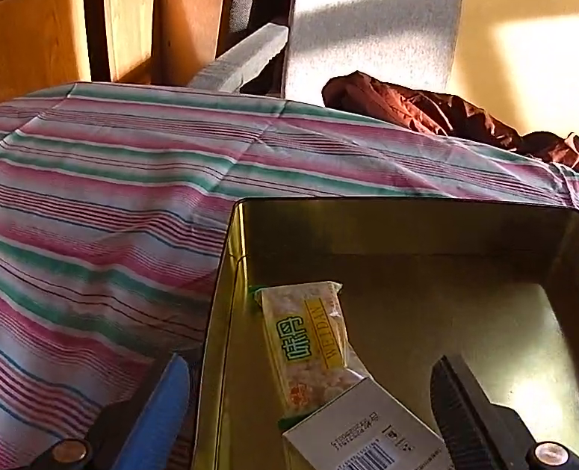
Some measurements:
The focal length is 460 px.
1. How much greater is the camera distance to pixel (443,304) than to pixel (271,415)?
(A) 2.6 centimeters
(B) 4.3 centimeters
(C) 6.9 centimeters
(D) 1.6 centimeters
C
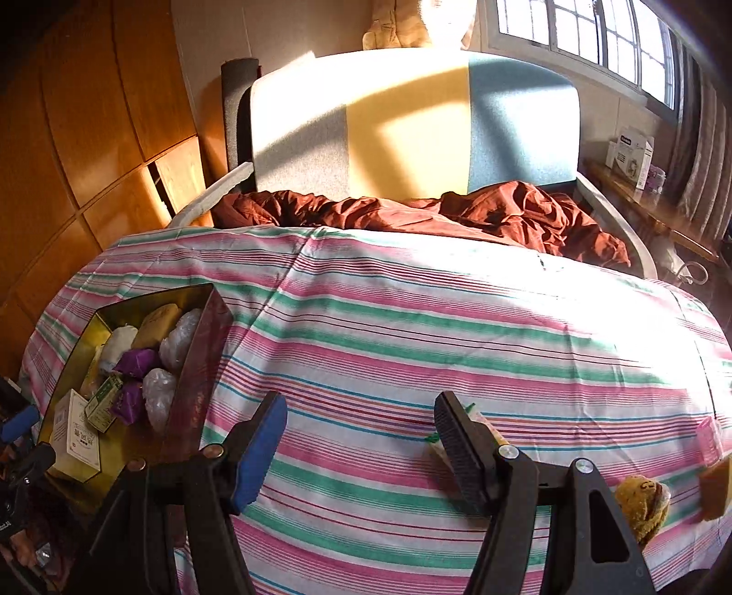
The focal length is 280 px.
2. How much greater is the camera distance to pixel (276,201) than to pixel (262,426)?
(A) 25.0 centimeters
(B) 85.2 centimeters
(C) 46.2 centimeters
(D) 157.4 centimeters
C
